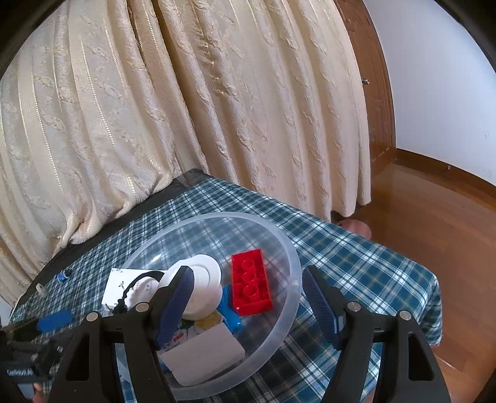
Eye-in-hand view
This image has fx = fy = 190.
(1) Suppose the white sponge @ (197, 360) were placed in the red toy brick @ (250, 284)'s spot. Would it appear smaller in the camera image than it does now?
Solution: yes
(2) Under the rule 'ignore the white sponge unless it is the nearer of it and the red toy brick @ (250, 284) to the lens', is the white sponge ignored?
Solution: no
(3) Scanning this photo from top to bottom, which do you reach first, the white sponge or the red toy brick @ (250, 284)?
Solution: the red toy brick
